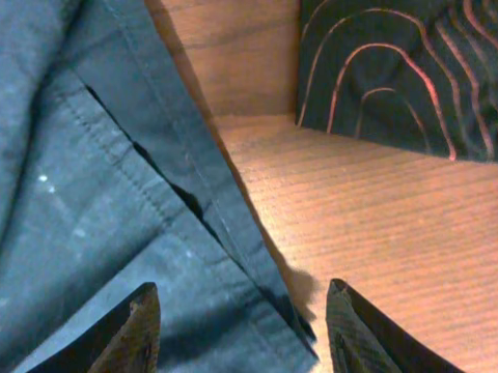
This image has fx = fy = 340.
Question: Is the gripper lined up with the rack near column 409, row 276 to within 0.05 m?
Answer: can't see any rack

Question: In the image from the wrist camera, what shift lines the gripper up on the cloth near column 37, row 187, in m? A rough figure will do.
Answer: left by 0.10 m, then up by 0.00 m

